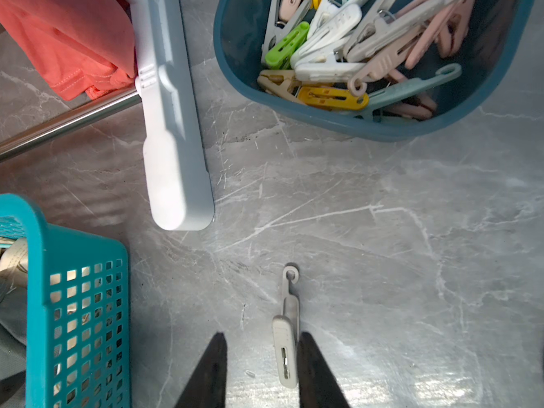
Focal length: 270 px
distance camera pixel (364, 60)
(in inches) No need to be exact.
About 7 inches

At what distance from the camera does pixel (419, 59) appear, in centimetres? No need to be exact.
About 18 centimetres

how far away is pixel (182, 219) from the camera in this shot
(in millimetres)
About 203 millimetres

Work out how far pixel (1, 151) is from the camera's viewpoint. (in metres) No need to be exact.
About 0.28 metres

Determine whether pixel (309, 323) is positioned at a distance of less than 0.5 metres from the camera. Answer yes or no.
Yes

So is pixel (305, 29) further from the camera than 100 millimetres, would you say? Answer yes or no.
Yes

